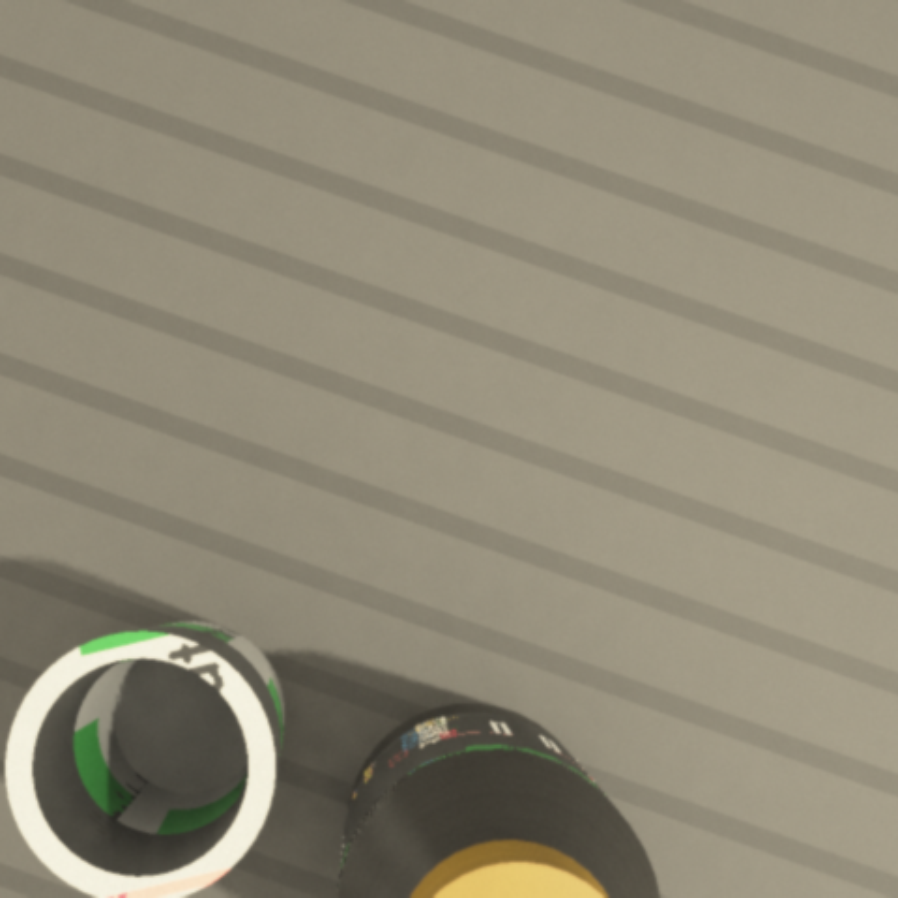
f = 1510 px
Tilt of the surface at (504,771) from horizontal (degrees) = 62
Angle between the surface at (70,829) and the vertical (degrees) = 2
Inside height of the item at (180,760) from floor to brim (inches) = 2.2
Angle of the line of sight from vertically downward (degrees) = 4
